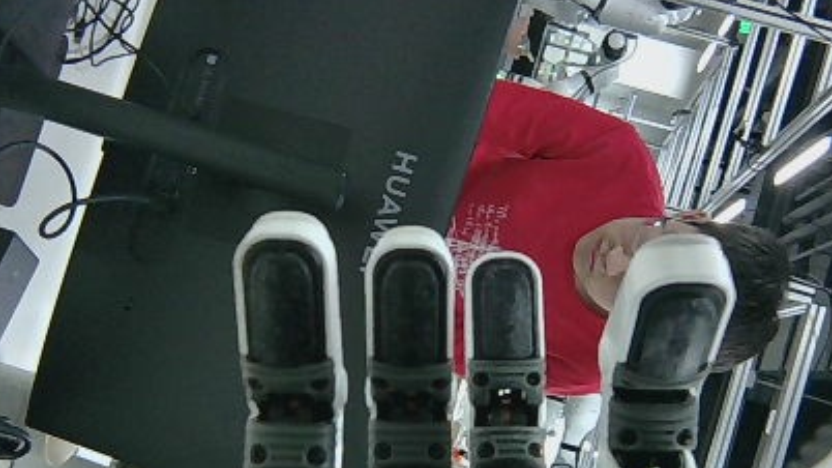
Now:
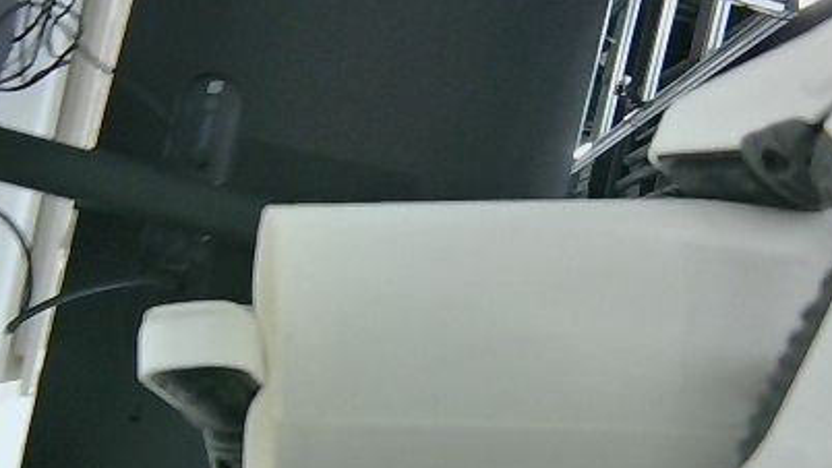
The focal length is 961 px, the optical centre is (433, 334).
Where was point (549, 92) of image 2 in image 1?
[464, 67]
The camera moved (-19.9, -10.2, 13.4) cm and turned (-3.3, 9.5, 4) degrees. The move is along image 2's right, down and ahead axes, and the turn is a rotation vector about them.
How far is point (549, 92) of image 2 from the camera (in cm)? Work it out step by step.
Same point in image 1: (464, 67)
Lens distortion: small
Corrected for the turn = (464, 67) rotated by (3.3, -9.5, -4) degrees = (282, 7)
Shift in x = 282 - 549 = -267 px
Pixels from centre = 282 - 433 = -151 px
Depth = (focal length · move right - pixels from centre · move ahead) / shift = (961 · (-19.9) - (-151) · 13.4) / (-267) = (-19123.9 - (-2023.4)) / (-267) = -17100.5 / (-267) = 64.0 cm
